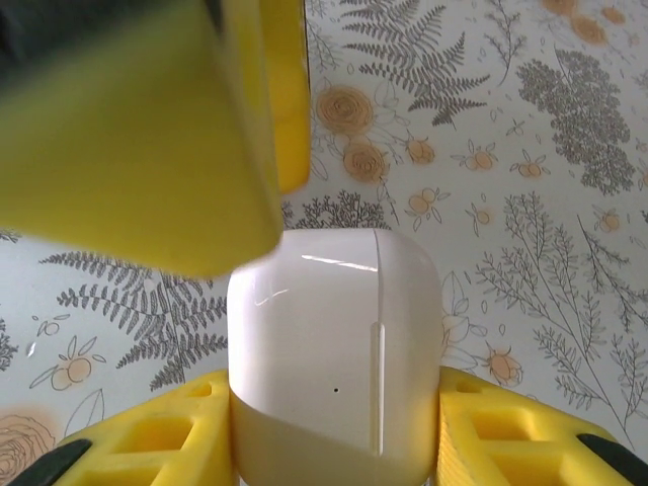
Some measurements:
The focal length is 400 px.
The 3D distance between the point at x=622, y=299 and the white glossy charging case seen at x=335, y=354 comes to 25 cm.
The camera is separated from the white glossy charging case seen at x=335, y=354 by 7 cm.
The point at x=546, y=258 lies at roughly 25 cm from the camera.
